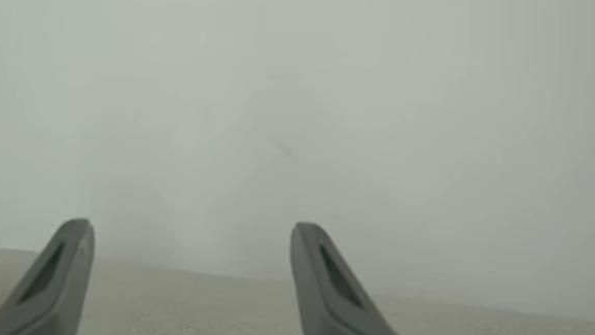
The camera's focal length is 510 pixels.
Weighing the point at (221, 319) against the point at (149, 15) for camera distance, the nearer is the point at (221, 319).
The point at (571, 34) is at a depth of 0.54 m.
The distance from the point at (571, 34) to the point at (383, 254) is 0.29 m.
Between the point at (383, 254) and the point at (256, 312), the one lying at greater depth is the point at (383, 254).
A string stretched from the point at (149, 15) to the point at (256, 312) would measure 0.42 m.
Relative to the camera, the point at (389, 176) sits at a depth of 0.61 m.
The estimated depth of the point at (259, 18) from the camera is 0.60 m.
